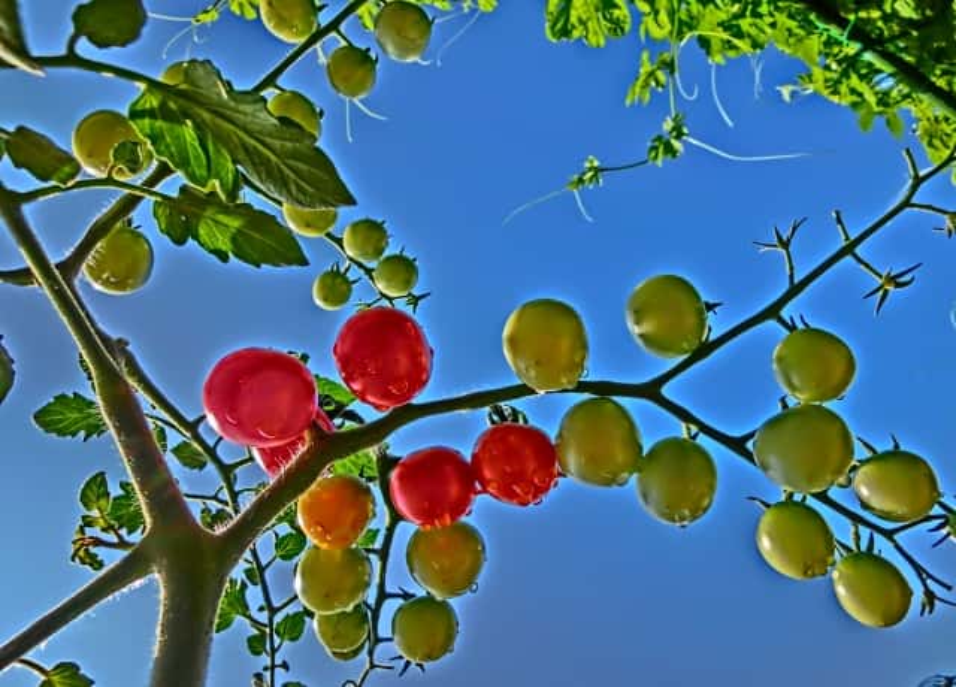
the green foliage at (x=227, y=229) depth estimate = 39.7 cm
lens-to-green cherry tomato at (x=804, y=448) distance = 42.1 cm
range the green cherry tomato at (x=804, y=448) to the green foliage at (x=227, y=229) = 17.2 cm
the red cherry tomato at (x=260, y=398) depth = 41.4 cm
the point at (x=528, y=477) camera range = 44.0 cm
